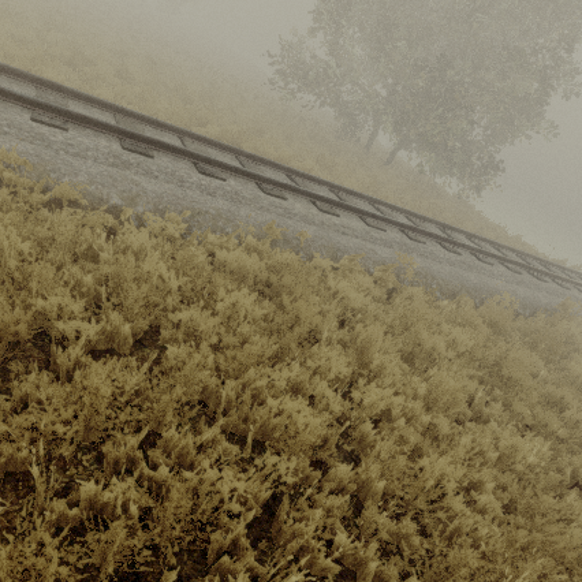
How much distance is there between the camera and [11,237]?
13.6 feet

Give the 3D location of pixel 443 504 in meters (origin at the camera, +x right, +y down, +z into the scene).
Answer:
(1.45, 2.05, 4.05)

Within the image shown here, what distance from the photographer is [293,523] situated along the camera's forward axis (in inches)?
136

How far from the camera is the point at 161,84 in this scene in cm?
1753

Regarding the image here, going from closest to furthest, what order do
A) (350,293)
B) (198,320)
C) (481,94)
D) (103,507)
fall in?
(103,507)
(198,320)
(350,293)
(481,94)

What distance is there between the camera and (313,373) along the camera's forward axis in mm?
5379

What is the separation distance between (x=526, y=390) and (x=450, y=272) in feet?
13.9

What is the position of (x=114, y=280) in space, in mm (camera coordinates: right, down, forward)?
(-1964, -98, 4759)

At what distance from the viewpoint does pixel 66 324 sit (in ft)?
12.8

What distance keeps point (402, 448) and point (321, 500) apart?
1.31 meters

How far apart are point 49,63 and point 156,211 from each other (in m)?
7.30

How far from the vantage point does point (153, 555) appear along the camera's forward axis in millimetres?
2809

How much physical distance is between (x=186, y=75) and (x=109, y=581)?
74.2 ft

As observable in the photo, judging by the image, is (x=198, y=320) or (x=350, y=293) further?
(x=350, y=293)

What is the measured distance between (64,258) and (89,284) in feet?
2.10

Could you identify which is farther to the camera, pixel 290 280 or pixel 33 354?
pixel 290 280

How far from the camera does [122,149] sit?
24.9ft

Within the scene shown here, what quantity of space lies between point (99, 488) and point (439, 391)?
4.36 metres

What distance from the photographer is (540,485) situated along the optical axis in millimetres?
5170

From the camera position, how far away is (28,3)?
60.3ft

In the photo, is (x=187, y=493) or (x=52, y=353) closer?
(x=187, y=493)

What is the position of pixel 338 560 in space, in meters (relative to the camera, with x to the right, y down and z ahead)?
(0.39, 2.25, 3.42)

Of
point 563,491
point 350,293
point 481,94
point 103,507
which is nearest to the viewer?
point 103,507
